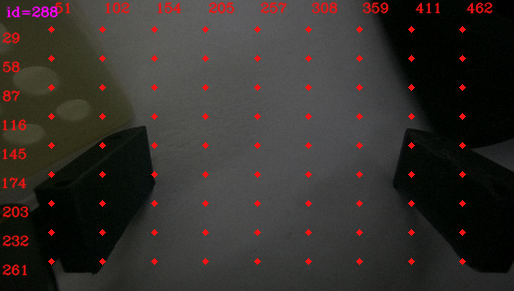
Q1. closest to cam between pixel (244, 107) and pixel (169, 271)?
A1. pixel (169, 271)

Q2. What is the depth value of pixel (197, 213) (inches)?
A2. 3.7 inches

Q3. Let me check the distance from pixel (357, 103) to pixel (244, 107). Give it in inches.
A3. 1.9 inches

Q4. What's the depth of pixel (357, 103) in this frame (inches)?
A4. 4.4 inches

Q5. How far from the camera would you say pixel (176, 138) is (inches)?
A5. 4.1 inches

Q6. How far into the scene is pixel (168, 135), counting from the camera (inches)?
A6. 4.1 inches

